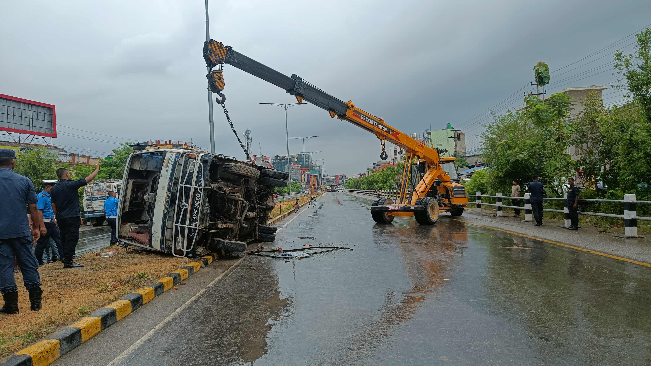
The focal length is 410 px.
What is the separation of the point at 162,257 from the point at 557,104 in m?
15.3

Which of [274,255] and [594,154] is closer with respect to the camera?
[274,255]

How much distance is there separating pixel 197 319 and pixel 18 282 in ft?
12.5

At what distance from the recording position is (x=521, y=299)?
5.41 m

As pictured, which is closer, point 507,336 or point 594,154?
point 507,336

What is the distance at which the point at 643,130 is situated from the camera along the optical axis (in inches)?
465

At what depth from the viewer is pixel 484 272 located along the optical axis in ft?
23.0

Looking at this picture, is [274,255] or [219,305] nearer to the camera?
[219,305]

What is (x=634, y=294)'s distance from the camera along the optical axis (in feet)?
18.0

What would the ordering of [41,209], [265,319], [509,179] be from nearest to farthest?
[265,319] < [41,209] < [509,179]

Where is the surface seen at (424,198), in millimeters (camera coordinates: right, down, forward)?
(3802, 582, 15688)

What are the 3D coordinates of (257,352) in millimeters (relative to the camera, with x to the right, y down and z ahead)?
(-663, 1652, 3975)

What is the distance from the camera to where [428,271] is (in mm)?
7305

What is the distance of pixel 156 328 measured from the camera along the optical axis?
4.85 m

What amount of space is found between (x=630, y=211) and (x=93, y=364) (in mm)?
11891

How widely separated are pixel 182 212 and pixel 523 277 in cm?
648

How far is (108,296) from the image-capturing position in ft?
18.6

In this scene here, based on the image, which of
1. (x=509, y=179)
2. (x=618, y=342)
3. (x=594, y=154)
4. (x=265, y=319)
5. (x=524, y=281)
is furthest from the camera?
(x=509, y=179)

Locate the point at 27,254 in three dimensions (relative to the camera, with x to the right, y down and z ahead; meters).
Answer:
(-3.72, 0.89, 5.11)

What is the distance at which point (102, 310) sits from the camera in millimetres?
5074

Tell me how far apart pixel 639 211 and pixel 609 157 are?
1944 millimetres

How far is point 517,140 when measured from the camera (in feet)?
66.0

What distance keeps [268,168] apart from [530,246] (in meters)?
6.96
